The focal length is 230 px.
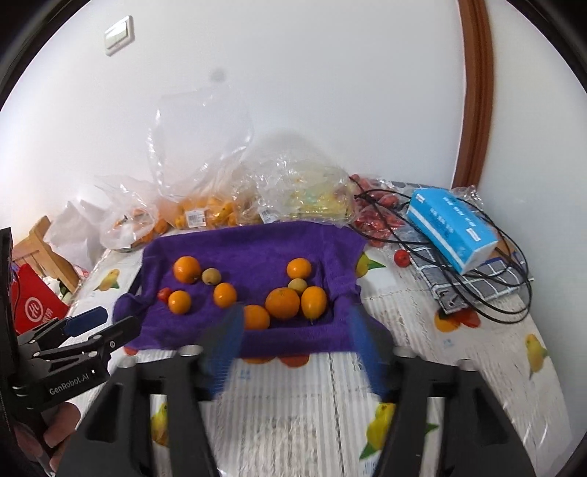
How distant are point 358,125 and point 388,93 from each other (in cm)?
10.3

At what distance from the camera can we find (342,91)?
37.1 cm

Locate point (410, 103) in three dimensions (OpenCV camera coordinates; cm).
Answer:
(24.5, -32.0, 37.4)

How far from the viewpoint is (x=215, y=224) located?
42.9 centimetres

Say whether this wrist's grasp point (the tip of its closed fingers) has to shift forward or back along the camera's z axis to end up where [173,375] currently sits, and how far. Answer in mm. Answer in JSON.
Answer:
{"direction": "back", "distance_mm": 68}

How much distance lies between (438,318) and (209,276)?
322 mm

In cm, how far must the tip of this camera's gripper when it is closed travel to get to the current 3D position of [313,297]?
13.5

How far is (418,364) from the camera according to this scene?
0.07m

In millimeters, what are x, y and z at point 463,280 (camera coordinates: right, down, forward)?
(244, 44, 266)

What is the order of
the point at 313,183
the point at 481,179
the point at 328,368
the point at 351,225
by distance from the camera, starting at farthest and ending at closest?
1. the point at 481,179
2. the point at 351,225
3. the point at 313,183
4. the point at 328,368

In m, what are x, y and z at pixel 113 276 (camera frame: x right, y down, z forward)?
(-0.391, 0.057, 0.359)

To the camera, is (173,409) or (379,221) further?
(379,221)

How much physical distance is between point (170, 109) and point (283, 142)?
250 mm

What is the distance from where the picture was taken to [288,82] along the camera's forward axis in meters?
0.36

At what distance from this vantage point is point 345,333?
0.22 meters

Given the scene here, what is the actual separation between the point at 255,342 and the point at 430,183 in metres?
0.56

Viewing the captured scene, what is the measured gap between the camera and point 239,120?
0.31 m

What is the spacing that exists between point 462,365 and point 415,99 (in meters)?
0.52

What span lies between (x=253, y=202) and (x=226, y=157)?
0.10 meters

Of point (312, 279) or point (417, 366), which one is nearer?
point (417, 366)

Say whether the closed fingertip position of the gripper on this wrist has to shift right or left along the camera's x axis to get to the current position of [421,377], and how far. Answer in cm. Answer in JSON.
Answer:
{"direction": "right", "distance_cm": 4.2}

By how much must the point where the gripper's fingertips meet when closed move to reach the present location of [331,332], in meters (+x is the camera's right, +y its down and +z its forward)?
(0.033, 0.048, 0.091)

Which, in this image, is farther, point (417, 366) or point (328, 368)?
point (328, 368)

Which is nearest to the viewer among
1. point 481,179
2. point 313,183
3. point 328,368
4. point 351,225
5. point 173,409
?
point 173,409

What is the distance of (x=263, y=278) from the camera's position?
0.33m

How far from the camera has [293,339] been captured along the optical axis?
0.740 ft

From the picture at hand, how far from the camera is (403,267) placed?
32.3 centimetres
